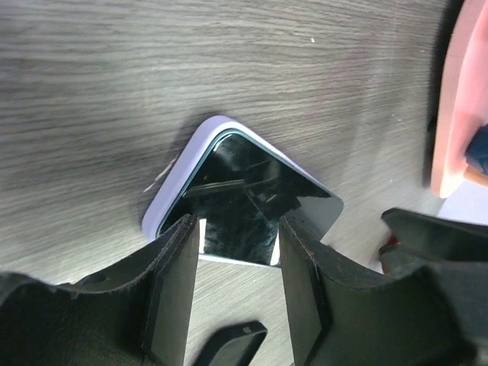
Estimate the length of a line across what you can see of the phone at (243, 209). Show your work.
True size: about 7.4 cm
Edge pixels: (211, 259), (281, 152)
Apparent size = sqrt((281 - 211)^2 + (259 - 152)^2) = 128 px
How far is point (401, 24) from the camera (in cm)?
21.8
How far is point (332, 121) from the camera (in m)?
0.218
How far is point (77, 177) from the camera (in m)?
0.117
